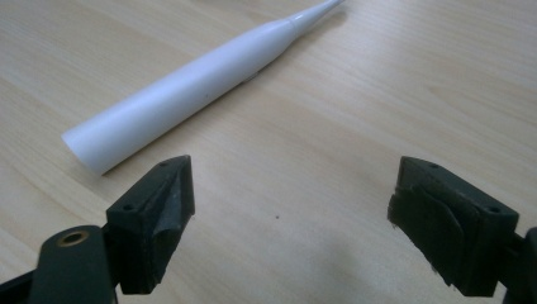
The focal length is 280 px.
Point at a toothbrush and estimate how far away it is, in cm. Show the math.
Position in the image: (184, 95)
Edges: (196, 58), (218, 97)
Size in pixels = √((218 - 196)² + (97 - 58)²) = 45 px
Physical size ≈ 2.5 cm
Distance from the camera = focal length × physical size / size in pixels = 280 × 2.5 / 45 = 15.6 cm
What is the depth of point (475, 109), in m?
0.184
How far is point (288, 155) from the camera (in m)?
0.156
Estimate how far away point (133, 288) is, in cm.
6.7
